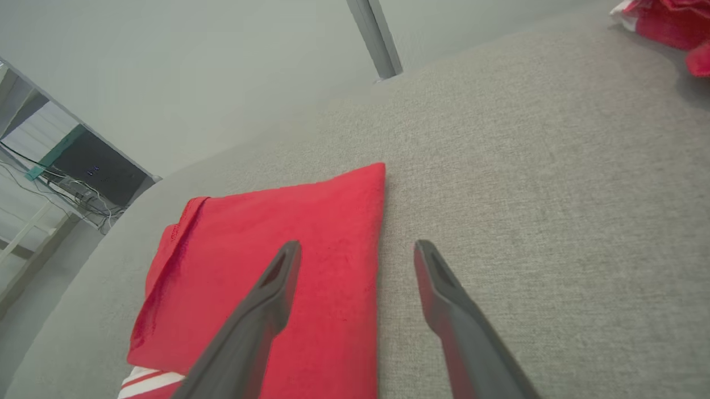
Camera-to-surface at (415, 65) range? No need to be exact.
=> 63 centimeters
Between the surface at (650, 275) and the surface at (322, 95), what's closest to the camera?
=> the surface at (650, 275)
Find the depth of the surface at (270, 70). No need to be exact.
=> 72 centimeters
Where along the depth axis is the surface at (173, 194), counting from the camera? No need to be exact.
=> 47 centimeters
How far does the surface at (650, 275) sit from the surface at (57, 335)? No need to be exact.
=> 63 centimeters
Checking: how far is the surface at (57, 335) from my camera right now? No need to be exact.
=> 36 centimeters
So how far away from us is the surface at (452, 187) in this picture? No need to be exact.
=> 19 centimeters
